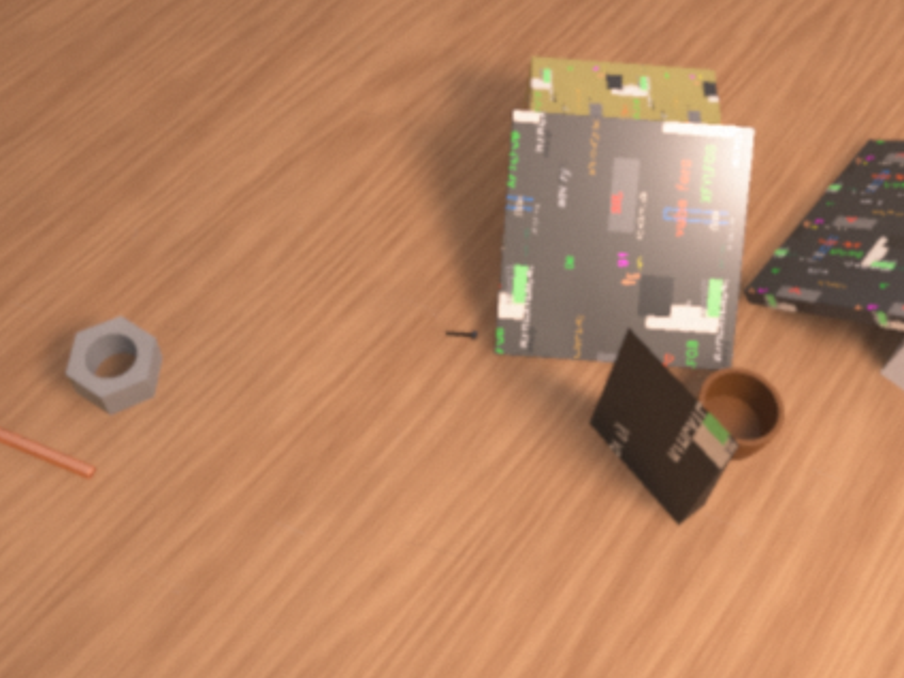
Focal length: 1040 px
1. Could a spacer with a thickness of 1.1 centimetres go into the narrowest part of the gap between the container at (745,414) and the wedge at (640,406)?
Yes.
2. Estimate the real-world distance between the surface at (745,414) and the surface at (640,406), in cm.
8.9
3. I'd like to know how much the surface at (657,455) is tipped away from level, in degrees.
90
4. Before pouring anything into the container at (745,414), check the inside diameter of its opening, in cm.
3.6
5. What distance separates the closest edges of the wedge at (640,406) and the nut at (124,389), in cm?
21.6
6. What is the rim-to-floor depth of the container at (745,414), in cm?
2.3
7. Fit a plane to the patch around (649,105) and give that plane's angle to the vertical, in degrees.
90
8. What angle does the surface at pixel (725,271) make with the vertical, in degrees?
52
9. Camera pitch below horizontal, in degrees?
61
